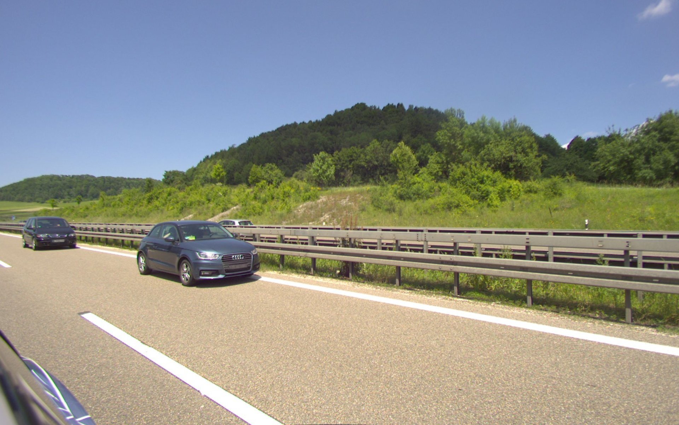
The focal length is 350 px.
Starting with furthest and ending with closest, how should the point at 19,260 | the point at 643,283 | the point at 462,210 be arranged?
the point at 462,210 > the point at 19,260 > the point at 643,283

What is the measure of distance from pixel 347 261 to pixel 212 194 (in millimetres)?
66023

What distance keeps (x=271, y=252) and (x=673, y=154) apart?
163 feet

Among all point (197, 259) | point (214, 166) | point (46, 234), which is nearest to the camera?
point (197, 259)

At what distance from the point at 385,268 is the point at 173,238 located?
17.1 feet

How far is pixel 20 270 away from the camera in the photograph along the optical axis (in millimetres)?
10675

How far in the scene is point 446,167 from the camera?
57314mm

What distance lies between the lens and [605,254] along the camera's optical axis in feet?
21.2

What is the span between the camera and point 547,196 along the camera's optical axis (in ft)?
94.3

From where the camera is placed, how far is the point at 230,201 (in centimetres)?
6220

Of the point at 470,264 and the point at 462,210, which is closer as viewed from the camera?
the point at 470,264

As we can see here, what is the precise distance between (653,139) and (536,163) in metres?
12.1

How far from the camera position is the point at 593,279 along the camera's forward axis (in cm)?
522

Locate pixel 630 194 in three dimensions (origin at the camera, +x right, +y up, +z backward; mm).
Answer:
(21429, 1182, -25523)

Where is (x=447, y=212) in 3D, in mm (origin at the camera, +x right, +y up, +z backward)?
(10331, -81, -32058)

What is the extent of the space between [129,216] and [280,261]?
3203 inches

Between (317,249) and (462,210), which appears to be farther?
(462,210)

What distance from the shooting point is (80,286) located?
7853 mm

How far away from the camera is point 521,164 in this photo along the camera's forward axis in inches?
1773

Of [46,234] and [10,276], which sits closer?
[10,276]

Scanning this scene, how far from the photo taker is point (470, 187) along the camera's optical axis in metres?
34.1

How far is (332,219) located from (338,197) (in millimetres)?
8617

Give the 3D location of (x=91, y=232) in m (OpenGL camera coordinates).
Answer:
(-17.77, -1.49, -25.84)
